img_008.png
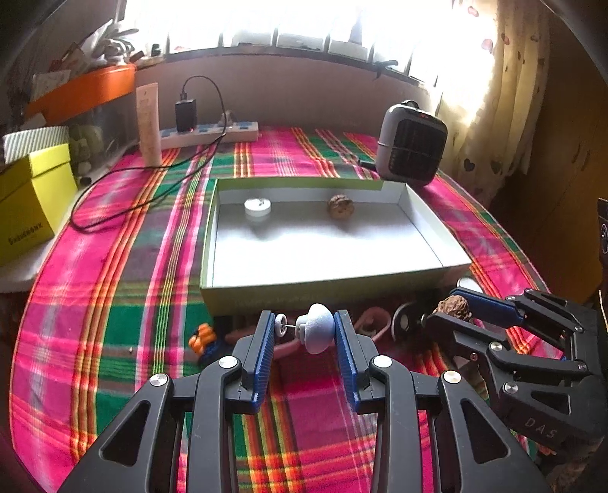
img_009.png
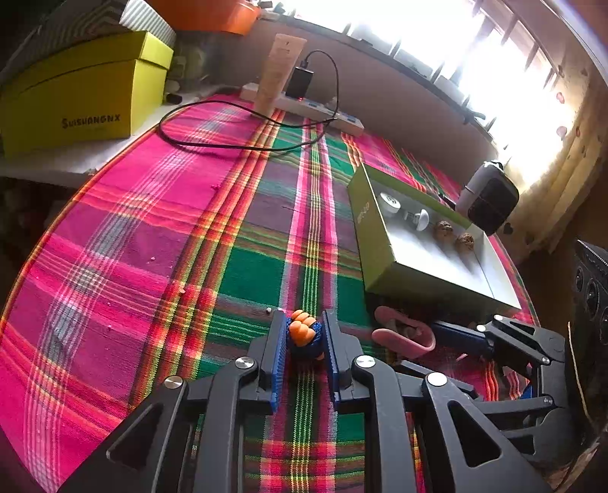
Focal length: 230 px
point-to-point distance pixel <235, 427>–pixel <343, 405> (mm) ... 35
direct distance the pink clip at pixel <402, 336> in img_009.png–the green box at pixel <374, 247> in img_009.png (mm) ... 67
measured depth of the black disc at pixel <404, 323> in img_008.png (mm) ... 155
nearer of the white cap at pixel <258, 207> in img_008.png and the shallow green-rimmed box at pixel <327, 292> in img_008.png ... shallow green-rimmed box
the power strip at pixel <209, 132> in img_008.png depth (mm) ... 381
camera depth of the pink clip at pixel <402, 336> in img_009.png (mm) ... 141
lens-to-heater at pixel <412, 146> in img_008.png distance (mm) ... 313
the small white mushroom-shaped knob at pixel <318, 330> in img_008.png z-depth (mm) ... 107
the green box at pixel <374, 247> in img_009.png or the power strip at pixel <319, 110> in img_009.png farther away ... power strip
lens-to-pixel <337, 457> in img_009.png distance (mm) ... 89
